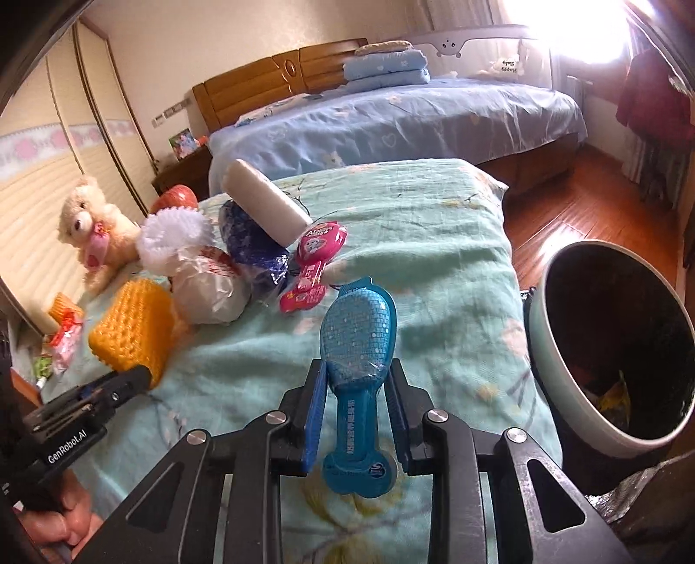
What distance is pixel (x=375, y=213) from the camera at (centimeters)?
Roughly 24.5 centimeters

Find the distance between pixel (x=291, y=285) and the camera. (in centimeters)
Roughly 19.2 centimeters

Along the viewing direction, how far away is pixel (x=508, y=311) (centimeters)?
Roughly 14.2 centimeters

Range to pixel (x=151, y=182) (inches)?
Roughly 60.9 inches

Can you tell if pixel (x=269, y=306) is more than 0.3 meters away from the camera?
No

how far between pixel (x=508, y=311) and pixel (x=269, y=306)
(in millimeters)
Roughly 166 millimeters

